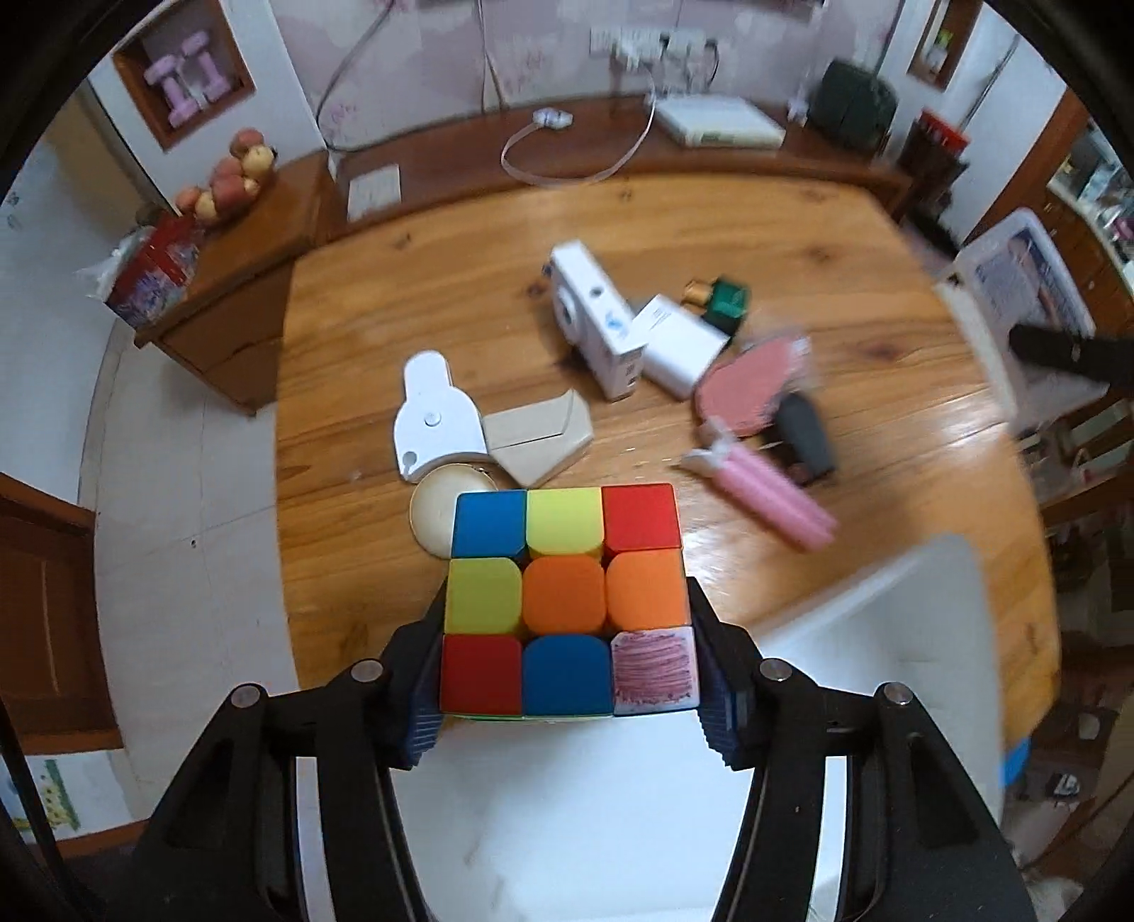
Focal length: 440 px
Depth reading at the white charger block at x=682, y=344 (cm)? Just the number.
25.7
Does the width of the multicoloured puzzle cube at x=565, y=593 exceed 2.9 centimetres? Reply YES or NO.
YES
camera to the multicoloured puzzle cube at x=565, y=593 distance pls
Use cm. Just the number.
8.9
